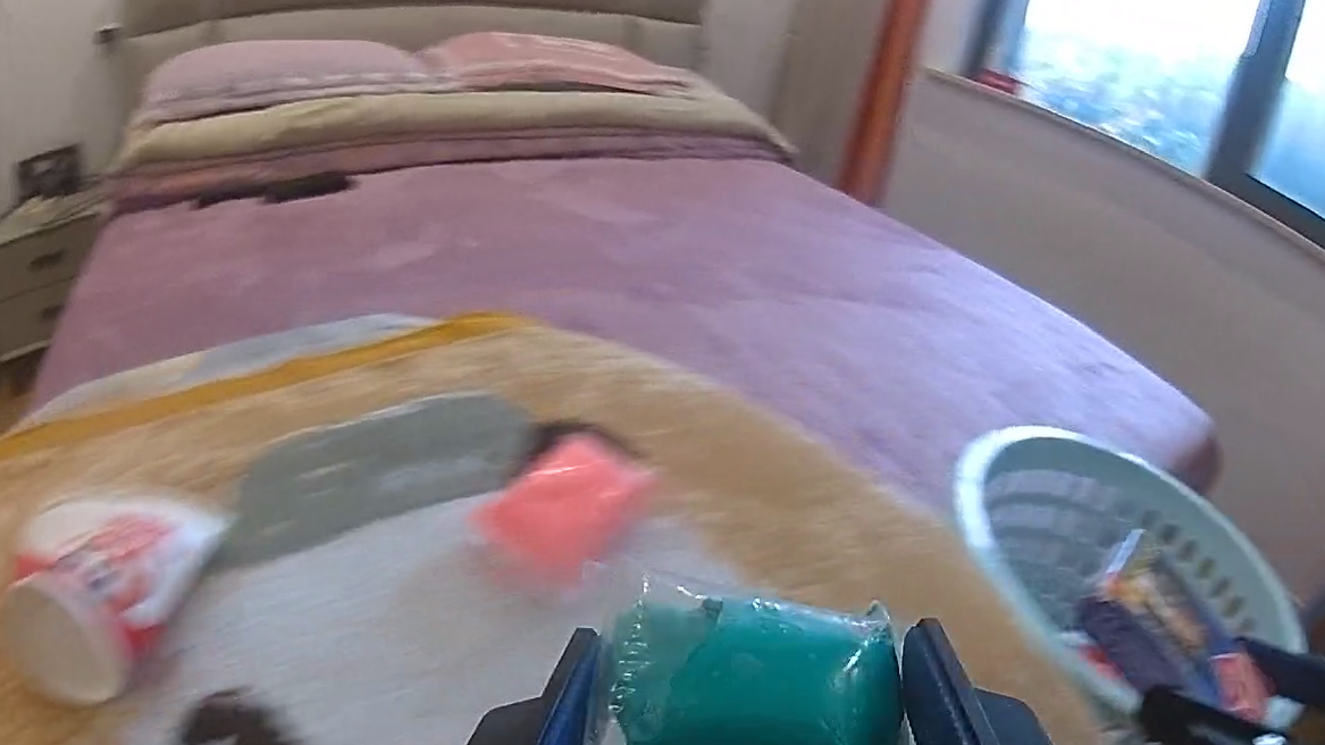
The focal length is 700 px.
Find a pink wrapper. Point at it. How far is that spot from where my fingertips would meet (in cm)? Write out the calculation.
Where the fingertips would meet: pixel (762, 651), depth ≈ 13.1 cm
Pink wrapper: pixel (562, 511), depth ≈ 23.3 cm
Ahead = object depth − fingertip depth = 23.3 − 13.1 = 10.2 cm
Right of the fingertips ≈ -6.8 cm
Down from the fingertips ≈ -2.0 cm
Total distance = √(ahead² + right² + down²) = √(10.2² + (-6.8)² + (-2.0)²) = 12.4 cm
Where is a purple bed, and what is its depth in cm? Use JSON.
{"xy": [590, 250], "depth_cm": 100.7}
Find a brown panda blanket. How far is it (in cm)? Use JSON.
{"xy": [307, 738], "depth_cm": 16.2}
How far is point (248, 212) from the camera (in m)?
0.906
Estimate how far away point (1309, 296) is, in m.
1.375
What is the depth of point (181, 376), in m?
0.261
